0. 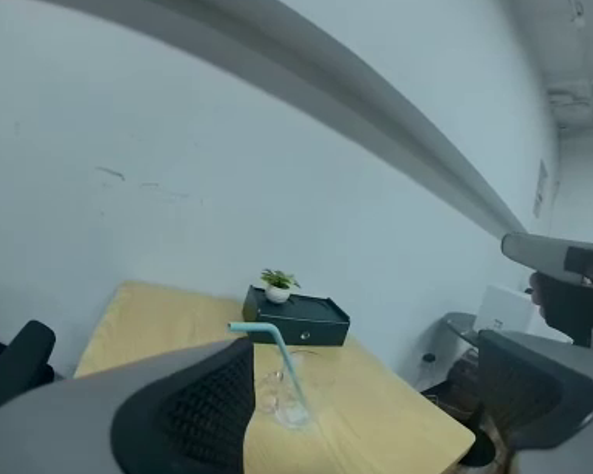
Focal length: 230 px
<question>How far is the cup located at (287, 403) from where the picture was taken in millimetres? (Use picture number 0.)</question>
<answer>300</answer>
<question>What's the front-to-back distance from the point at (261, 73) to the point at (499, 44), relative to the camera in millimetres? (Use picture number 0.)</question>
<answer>162</answer>
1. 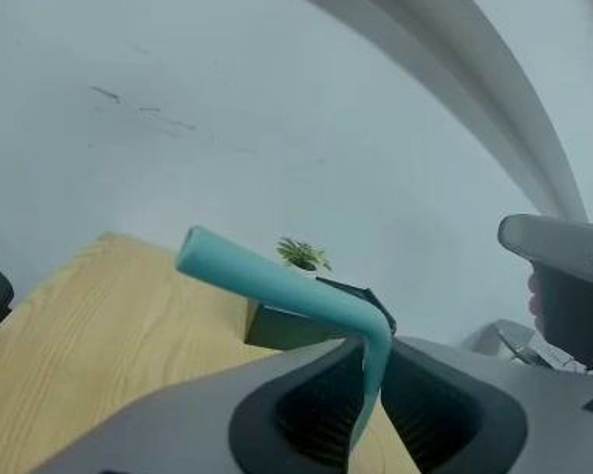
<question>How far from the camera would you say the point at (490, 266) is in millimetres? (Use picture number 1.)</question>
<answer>741</answer>
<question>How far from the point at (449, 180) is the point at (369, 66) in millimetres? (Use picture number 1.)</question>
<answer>391</answer>
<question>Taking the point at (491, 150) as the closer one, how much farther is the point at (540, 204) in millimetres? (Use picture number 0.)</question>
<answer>526</answer>
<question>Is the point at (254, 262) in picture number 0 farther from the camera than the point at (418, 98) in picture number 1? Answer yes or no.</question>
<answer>yes</answer>
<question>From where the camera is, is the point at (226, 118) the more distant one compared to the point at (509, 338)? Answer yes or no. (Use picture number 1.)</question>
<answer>no</answer>
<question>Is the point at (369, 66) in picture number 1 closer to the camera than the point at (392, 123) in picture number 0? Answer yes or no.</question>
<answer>yes</answer>
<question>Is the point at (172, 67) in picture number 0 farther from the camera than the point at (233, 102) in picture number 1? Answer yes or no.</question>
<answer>yes</answer>
